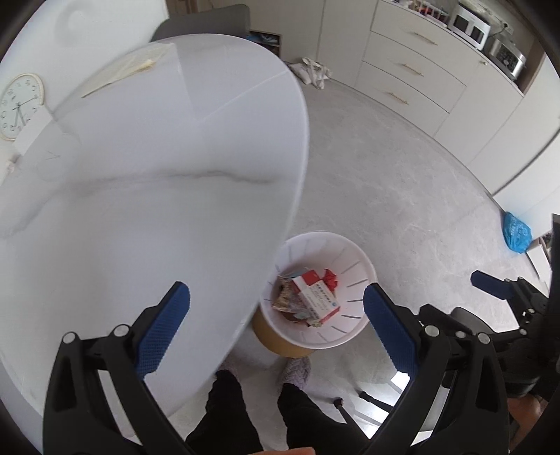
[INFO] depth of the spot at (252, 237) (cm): 22.4
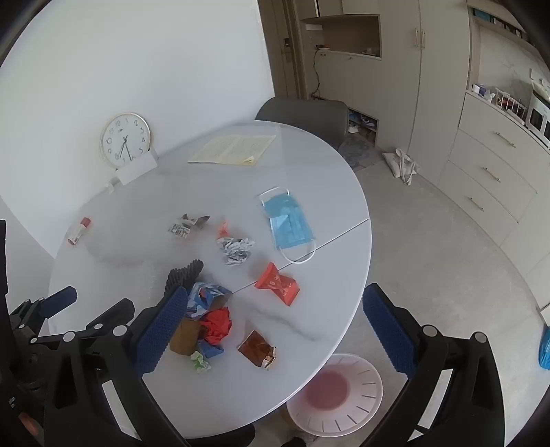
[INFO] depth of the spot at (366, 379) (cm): 45.4
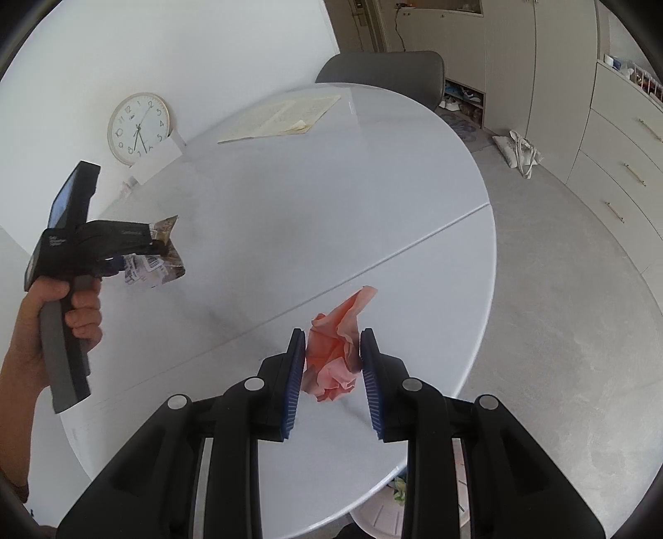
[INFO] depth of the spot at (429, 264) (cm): 26.3
